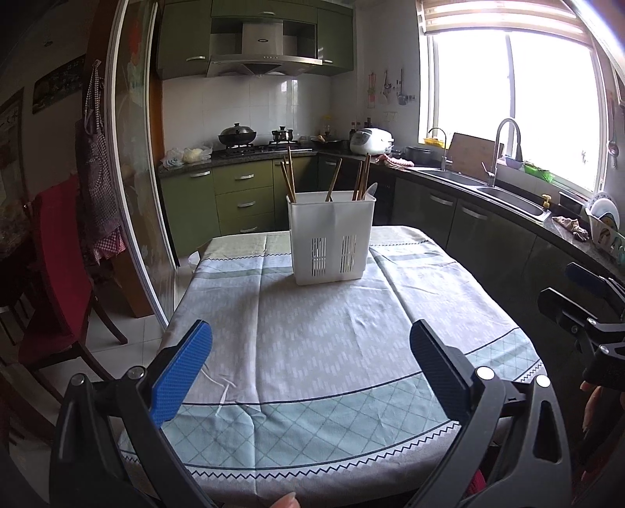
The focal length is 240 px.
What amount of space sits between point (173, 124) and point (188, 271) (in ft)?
4.346

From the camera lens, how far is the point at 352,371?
0.280 metres

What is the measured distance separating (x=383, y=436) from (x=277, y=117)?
246.6 cm

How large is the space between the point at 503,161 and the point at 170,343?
1698 millimetres

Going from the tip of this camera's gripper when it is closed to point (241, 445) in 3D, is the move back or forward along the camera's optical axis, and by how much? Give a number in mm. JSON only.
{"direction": "forward", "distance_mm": 58}

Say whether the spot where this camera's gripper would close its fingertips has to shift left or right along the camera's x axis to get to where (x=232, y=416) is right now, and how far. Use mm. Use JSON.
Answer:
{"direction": "left", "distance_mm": 89}

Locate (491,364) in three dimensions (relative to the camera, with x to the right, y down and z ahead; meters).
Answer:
(0.270, 0.161, 0.254)

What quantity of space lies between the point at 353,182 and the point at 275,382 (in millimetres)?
1483

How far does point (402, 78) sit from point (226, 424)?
2.204 meters

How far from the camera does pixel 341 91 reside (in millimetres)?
2017

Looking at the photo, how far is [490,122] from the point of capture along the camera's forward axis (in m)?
1.072

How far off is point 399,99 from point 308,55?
0.932 metres

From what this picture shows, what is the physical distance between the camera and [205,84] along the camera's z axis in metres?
1.613

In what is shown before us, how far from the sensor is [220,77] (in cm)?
163.9

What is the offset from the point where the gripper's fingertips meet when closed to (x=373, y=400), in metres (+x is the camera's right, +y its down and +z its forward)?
(0.075, 0.137, 0.111)

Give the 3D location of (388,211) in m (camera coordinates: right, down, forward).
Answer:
(0.451, -0.259, 1.321)

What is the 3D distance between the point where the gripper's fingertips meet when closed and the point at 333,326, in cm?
23.7

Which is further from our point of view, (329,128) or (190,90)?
(329,128)

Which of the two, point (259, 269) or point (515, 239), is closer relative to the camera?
point (259, 269)

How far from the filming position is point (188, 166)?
1487mm

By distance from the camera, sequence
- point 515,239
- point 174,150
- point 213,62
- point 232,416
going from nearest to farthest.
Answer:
point 232,416 < point 515,239 < point 213,62 < point 174,150

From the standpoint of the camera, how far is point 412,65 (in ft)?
4.281

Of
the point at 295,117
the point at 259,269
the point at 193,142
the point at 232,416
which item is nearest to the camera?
the point at 232,416

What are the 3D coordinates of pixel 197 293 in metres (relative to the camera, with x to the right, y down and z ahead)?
(-0.213, 0.070, 0.415)

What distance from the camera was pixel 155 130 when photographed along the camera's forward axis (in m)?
1.492

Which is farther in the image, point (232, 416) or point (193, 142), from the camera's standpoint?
point (193, 142)

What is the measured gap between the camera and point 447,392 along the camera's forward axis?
0.067m
